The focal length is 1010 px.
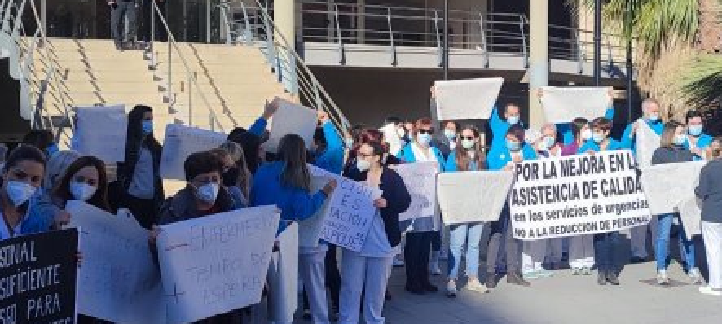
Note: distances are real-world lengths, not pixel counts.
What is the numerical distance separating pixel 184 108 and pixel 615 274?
7.69 meters

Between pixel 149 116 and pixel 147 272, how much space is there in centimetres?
369

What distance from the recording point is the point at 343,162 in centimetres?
1022

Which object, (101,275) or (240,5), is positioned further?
(240,5)

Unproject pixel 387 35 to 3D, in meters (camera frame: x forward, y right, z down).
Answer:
(27.96, 0.73, -3.54)

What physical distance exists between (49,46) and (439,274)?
29.3 feet

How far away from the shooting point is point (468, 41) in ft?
90.1

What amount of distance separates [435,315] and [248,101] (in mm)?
8467

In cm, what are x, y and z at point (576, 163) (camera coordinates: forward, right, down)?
(1044, 225, 2)

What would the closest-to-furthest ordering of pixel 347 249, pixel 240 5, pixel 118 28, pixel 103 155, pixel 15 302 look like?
pixel 15 302
pixel 347 249
pixel 103 155
pixel 118 28
pixel 240 5

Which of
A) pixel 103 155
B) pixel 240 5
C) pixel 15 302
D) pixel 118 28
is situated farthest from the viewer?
pixel 240 5

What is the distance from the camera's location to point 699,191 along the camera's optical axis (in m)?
9.70

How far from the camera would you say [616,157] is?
1055 centimetres

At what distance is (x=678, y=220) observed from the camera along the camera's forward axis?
36.0ft

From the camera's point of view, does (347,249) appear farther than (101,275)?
Yes

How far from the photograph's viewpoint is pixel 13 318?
4.60 m

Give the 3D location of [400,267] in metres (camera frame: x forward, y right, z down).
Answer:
(11.54, 0.45, 1.20)

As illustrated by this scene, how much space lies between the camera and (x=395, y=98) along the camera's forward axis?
25.7 m

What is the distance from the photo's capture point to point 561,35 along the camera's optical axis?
28.1 meters

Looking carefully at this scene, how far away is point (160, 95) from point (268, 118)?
5.61m

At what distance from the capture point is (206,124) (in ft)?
51.4

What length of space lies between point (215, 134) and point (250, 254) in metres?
4.01

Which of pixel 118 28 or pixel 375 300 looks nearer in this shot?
pixel 375 300
